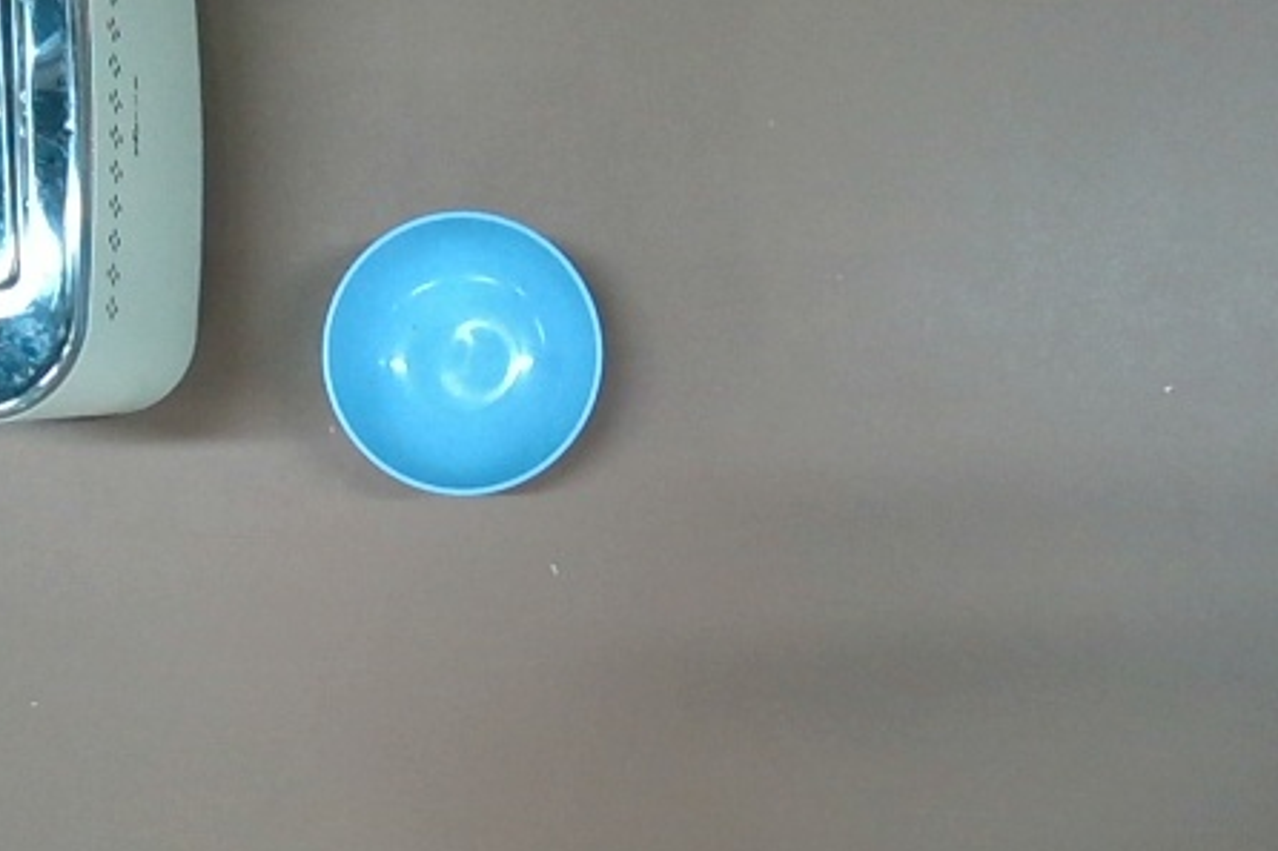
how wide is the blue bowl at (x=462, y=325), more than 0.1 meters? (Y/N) Y
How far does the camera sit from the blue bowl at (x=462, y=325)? The blue bowl at (x=462, y=325) has a depth from the camera of 56.7 centimeters.
